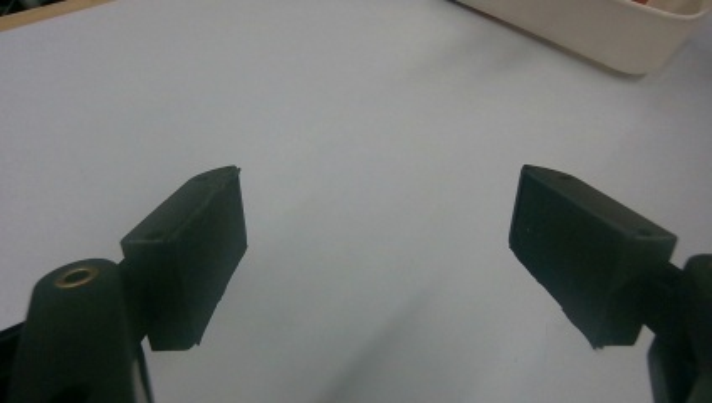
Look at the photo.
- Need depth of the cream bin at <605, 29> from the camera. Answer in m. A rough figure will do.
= 0.27
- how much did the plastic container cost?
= i can't tell its price from a photo.
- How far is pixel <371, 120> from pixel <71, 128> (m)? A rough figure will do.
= 0.19
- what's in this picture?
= two dark gripper fingers are held open over a mostly bare white surface, with part of a cream plastic container in view behind them.
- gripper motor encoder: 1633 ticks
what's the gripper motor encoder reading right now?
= 1633 ticks
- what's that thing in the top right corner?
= it's part of a cream plastic bin or tray.
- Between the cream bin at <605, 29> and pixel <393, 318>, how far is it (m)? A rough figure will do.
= 0.27
